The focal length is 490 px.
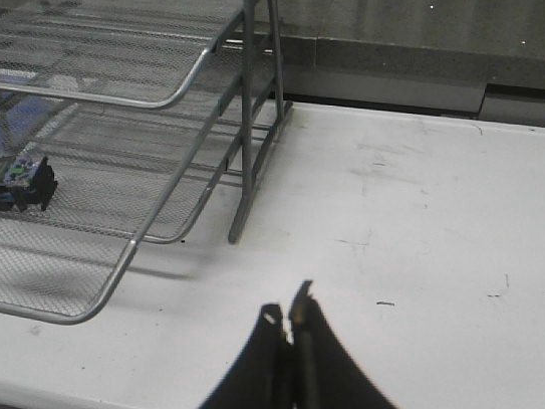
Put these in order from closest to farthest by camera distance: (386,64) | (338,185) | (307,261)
(307,261) → (338,185) → (386,64)

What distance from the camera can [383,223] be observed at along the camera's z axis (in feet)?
1.661

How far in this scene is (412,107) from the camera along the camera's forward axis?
26.40 inches

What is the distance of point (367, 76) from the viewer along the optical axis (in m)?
0.655

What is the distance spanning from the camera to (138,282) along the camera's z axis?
0.443 meters

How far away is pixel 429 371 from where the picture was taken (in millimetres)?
376

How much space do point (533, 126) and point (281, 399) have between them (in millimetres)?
681

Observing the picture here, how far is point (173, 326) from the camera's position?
40.8cm

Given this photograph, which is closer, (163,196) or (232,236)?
(163,196)

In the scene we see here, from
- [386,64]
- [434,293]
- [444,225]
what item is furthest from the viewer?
[386,64]

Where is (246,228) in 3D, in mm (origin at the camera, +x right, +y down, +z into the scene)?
(-26, 24, 499)

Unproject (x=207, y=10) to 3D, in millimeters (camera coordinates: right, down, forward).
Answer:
(-68, -202, 521)

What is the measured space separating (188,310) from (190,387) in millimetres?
71

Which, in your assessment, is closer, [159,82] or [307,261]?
[159,82]

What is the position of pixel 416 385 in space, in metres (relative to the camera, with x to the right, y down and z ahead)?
(0.107, 0.134, 0.367)

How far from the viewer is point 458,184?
55.6cm

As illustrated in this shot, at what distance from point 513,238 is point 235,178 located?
0.296 metres

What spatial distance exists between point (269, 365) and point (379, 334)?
33.9cm

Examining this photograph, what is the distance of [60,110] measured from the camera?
621 millimetres

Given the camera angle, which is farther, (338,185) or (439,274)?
(338,185)

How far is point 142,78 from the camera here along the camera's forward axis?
1.317 feet

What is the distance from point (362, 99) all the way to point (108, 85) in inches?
15.14

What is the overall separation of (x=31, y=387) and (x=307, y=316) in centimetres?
33.9
